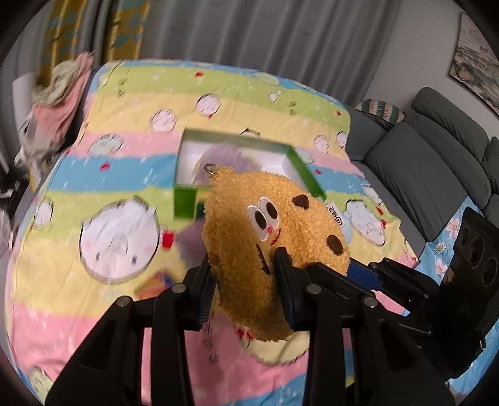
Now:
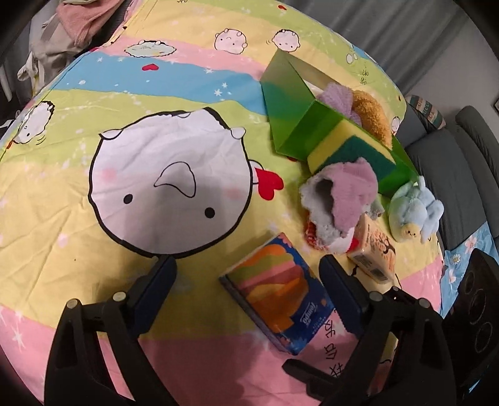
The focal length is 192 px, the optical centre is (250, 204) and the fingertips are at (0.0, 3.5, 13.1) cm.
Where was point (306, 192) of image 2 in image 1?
[179, 243]
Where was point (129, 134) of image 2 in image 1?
[95, 222]
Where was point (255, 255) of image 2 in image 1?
[147, 279]
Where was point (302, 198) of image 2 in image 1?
[178, 247]
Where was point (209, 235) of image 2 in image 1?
[133, 271]
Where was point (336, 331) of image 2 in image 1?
[212, 331]
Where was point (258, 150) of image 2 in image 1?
[166, 216]
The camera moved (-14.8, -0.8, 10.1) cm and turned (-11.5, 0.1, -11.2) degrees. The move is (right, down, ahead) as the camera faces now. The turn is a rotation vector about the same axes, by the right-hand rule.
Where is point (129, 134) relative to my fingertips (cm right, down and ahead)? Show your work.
In image 1: (95, 222)
Lens distortion: too large to triangulate
Depth by eye ~ 13.5 cm
Right of the camera ~ -10.5 cm
Down from the camera ~ -6.1 cm
Offset = (right, down, depth) - fingertips = (-10.5, -6.1, 13.5) - (0.0, 3.5, 13.1) = (-10.5, -9.6, 0.4) cm
Between the fingers? no
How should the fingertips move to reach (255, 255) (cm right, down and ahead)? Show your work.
In image 1: (147, 279)
Lens distortion: too large to triangulate
Depth by eye ~ 11.8 cm
Right of the camera = (x - centre x) * depth / focal length = (255 - 250) * 11.8 / 192 = 0.3 cm
Down from the camera = (y - centre y) * depth / focal length = (255 - 204) * 11.8 / 192 = 3.1 cm
Offset = (right, down, depth) - fingertips = (0.3, 3.1, 11.8) - (0.0, 3.5, 13.1) = (0.3, -0.4, -1.3) cm
Between the fingers? yes
